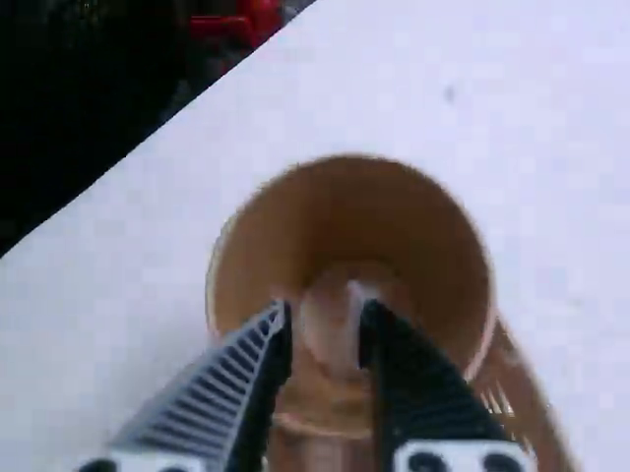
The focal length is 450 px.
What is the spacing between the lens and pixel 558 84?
0.930ft

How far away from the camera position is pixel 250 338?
0.118 meters

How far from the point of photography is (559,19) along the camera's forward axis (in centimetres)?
29.5

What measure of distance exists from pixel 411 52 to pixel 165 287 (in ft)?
0.726

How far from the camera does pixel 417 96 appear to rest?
11.47 inches

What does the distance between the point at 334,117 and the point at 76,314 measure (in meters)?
0.205

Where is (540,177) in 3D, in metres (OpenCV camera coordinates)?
(0.142, -0.032, 0.270)

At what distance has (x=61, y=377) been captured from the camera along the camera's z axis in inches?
10.61

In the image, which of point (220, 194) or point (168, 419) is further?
point (220, 194)

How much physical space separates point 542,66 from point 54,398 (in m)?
0.365

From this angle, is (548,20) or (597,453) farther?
(548,20)

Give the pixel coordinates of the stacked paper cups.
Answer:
(349, 237)

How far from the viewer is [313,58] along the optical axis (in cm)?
30.7

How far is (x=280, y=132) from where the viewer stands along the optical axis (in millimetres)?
295

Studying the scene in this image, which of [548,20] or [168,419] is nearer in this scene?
[168,419]

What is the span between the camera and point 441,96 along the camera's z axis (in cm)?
29.0

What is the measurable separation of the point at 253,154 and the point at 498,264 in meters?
0.164

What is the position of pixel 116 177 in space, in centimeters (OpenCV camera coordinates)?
(-12.5, -3.5, 29.9)
